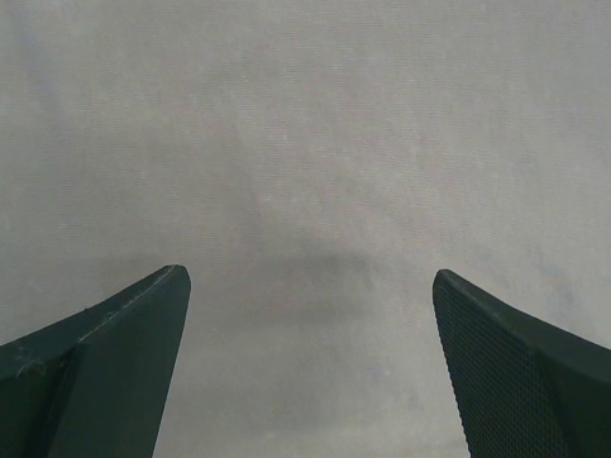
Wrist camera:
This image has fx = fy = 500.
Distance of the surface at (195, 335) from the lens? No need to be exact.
Around 189 mm
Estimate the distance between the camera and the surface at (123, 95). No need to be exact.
Around 171 mm
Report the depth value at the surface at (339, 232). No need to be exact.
Around 193 mm
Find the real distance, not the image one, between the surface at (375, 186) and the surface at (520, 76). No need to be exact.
Around 75 mm
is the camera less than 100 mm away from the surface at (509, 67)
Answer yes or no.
No
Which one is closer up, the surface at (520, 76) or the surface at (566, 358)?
The surface at (566, 358)
